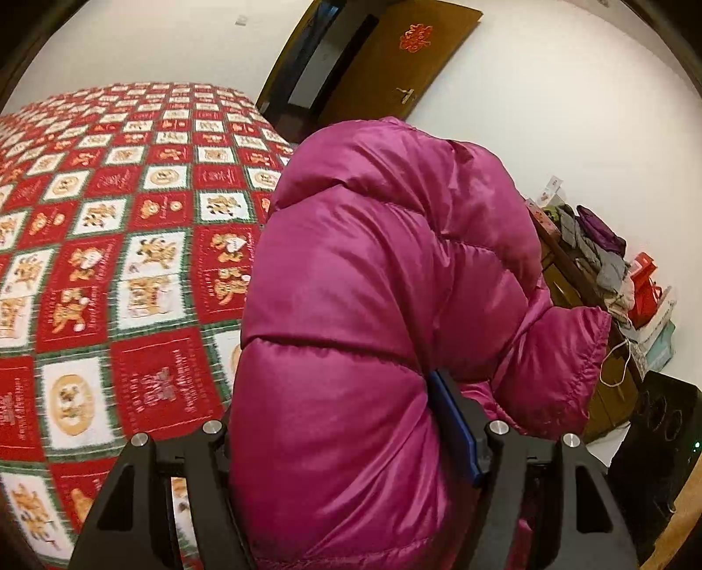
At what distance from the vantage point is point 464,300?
11.1 centimetres

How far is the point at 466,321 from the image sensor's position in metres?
0.11

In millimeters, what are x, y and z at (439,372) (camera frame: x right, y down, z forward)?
(35, 29, 106)

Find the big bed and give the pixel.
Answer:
[110,246]

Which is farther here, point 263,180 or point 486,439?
point 263,180

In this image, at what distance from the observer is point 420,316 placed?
0.10 m

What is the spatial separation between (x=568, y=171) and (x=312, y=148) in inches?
65.02

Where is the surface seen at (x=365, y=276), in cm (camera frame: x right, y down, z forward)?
(0.4, -0.8, 8.8)

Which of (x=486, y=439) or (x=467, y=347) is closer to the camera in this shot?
(x=486, y=439)

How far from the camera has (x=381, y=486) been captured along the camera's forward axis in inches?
2.71

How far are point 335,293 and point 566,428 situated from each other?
0.14 metres

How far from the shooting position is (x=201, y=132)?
1.507 ft

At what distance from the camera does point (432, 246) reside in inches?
4.06

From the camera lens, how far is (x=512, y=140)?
1.24m

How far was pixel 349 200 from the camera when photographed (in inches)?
3.68

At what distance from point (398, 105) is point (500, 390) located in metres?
2.29

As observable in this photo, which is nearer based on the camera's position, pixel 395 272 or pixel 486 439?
pixel 486 439

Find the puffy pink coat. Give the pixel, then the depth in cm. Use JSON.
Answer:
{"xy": [373, 285], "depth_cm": 8.8}

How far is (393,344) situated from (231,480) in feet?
0.23
